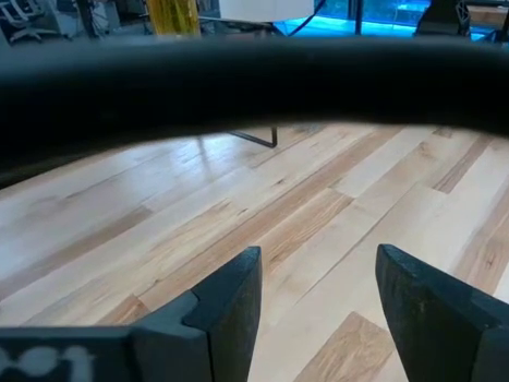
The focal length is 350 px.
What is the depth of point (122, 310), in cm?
31.9
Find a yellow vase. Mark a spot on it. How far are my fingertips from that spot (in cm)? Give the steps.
Where the fingertips would meet: pixel (322, 261), depth ≈ 11.0 cm
Yellow vase: pixel (177, 22), depth ≈ 44.5 cm
Ahead = object depth − fingertip depth = 44.5 − 11.0 = 33.5 cm
Right of the fingertips ≈ -15.4 cm
Down from the fingertips ≈ -24.4 cm
Distance = √(ahead² + right² + down²) = √(33.5² + (-15.4)² + (-24.4)²) = 44.2 cm
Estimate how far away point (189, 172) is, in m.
0.512
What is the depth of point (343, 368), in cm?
26.8
